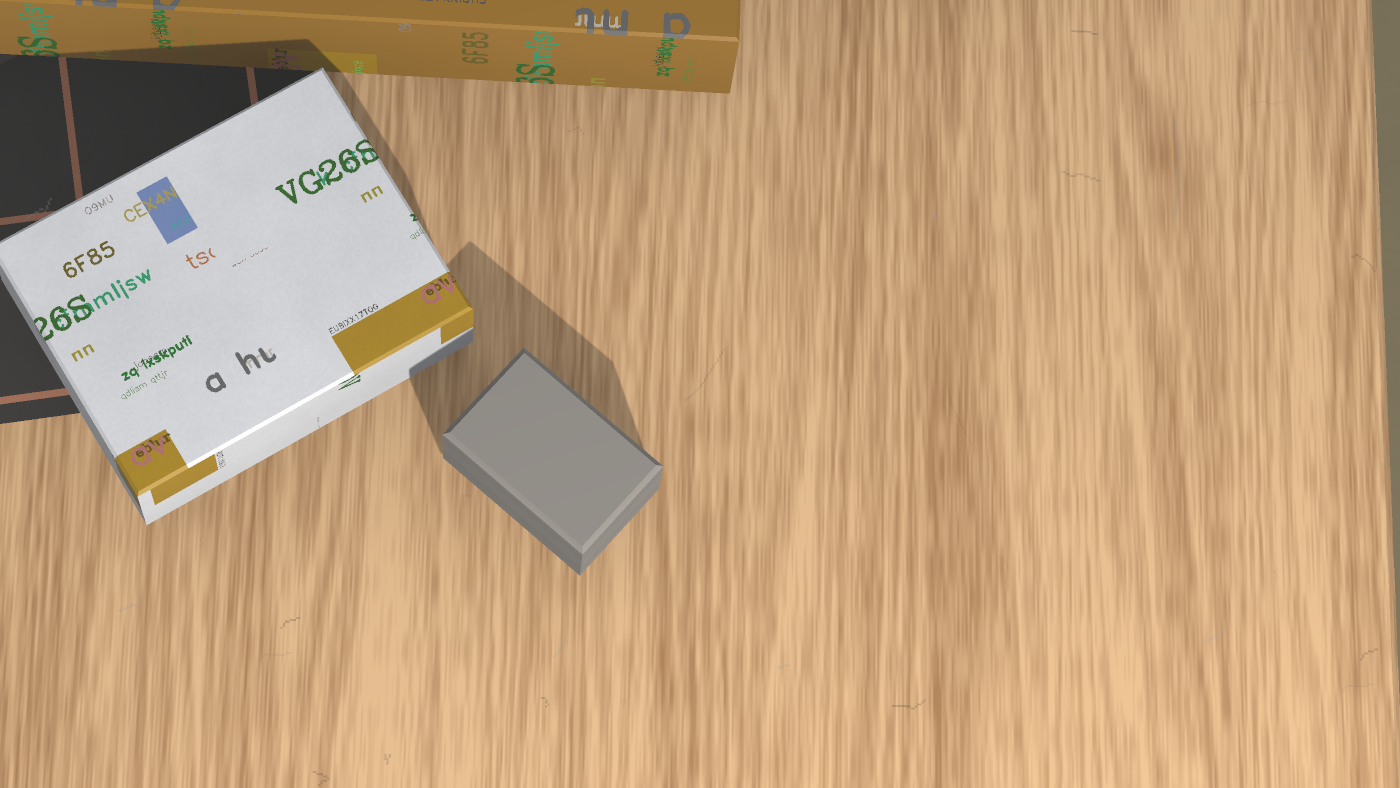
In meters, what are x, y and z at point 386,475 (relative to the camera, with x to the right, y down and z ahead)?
(-0.074, 0.019, 0.871)

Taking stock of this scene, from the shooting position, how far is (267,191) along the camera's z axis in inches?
33.89

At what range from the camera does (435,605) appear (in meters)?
0.86

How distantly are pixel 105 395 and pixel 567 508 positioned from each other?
0.355 ft

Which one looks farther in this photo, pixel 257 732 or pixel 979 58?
pixel 979 58

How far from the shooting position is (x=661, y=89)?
902 millimetres

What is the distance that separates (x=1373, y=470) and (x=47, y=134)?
12.91 inches

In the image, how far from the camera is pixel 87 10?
86.7cm

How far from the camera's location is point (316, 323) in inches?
33.55

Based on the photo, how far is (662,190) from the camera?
2.939 ft

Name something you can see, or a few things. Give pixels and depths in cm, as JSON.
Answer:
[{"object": "box", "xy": [235, 294], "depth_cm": 85.3}]

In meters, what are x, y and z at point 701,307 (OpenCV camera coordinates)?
(0.000, -0.021, 0.888)

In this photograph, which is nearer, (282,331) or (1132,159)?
(282,331)

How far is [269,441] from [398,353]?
1.44 inches

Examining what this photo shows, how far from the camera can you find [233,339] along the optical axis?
0.85 m

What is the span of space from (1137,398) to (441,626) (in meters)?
0.17

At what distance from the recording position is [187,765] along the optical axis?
84.8cm
